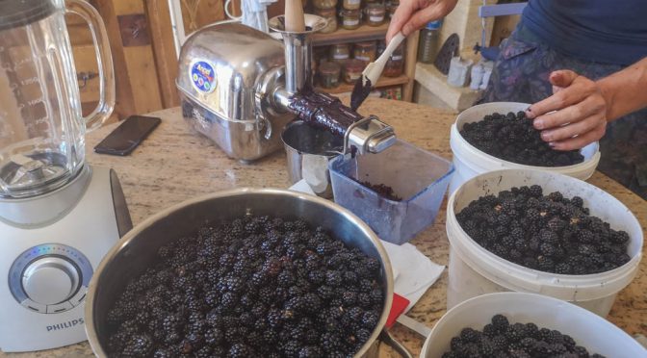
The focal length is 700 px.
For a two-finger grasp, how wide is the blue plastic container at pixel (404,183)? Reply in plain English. About 17cm, judging by the image.
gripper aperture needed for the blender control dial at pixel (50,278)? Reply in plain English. About 10cm, judging by the image.
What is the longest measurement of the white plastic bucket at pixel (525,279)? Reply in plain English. Around 24cm long.
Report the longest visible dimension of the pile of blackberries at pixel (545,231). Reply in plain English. I make the pile of blackberries at pixel (545,231) about 22cm.
